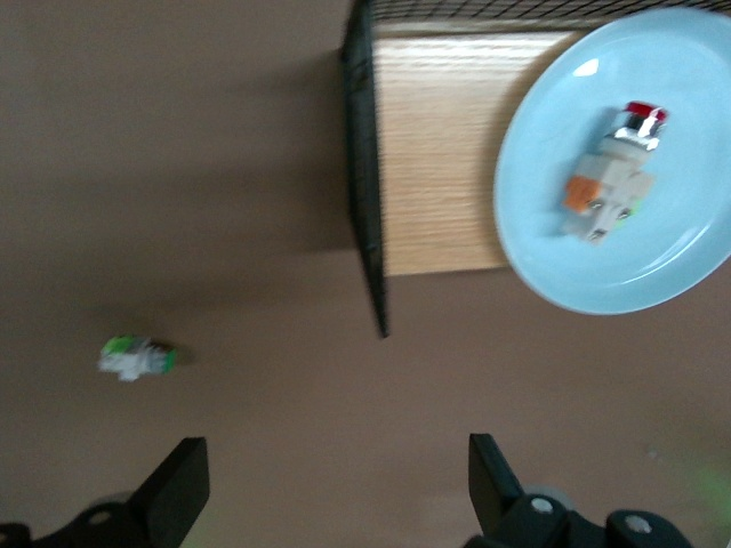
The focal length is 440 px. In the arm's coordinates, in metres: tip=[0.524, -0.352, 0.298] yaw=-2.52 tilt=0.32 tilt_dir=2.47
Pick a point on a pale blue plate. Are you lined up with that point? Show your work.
Pale blue plate: at (666, 57)
Spot straight below the gripper: (329, 226)
Offset right in the picture ≈ 0.205 m
Offset up in the picture ≈ 0.137 m
Picture right, in the arm's axes = (cos(yaw), sin(yaw)) = (cos(-2.52), sin(-2.52)) = (-0.813, -0.582)
Picture up, in the arm's axes = (-sin(yaw), cos(yaw)) = (0.582, -0.813)
Move = offset right × picture right + offset up × picture up = 0.205 × (-0.813, -0.582) + 0.137 × (0.582, -0.813) = (-0.087, -0.231) m
Target = tip + move = (0.524, -0.352) + (-0.087, -0.231) = (0.437, -0.583) m
Distance to move = √((-0.087)² + (-0.231)²) = 0.247 m
Lined up (within 0.02 m)? 0.247 ≥ 0.02, so no
